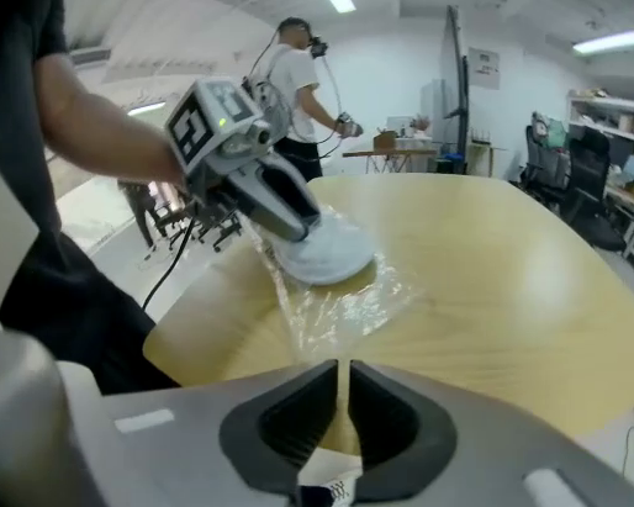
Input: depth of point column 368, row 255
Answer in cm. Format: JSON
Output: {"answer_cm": 18.9}
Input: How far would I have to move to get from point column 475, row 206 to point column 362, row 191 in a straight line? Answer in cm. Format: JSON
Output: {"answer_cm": 24.3}
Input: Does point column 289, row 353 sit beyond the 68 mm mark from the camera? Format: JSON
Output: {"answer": true}
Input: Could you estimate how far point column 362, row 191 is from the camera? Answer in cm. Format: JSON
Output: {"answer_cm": 41.2}
